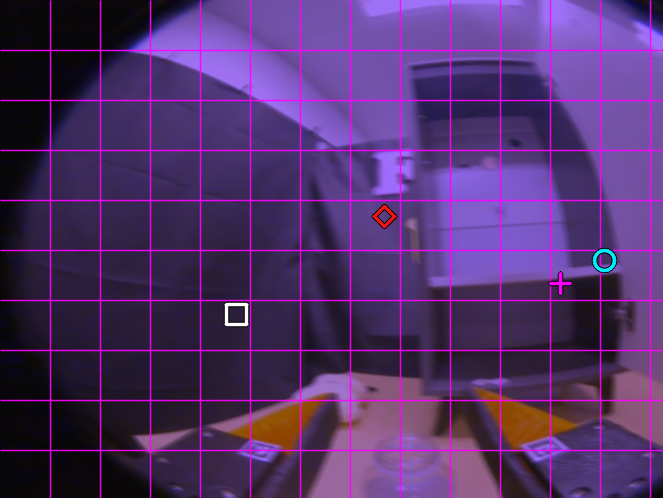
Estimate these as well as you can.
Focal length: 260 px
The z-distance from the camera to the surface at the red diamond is 1.299 m.
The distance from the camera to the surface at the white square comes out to 1.029 m.
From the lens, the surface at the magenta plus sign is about 0.505 m away.
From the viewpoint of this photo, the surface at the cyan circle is 0.301 m away.
